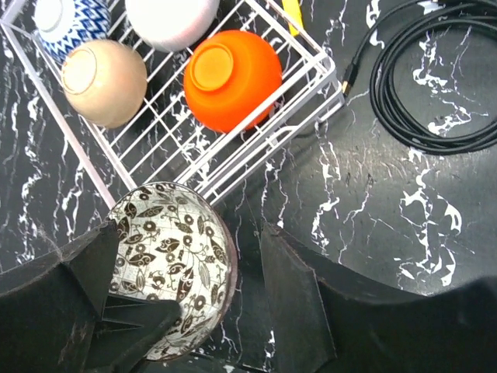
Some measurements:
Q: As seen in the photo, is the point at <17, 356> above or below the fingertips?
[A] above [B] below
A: B
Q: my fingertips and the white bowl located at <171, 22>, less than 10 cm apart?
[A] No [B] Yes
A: A
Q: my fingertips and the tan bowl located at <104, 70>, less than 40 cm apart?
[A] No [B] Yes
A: B
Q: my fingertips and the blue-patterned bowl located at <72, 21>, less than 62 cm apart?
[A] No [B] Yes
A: B
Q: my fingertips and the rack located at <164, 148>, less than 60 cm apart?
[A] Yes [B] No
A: A
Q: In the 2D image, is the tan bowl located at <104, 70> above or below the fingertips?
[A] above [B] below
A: A
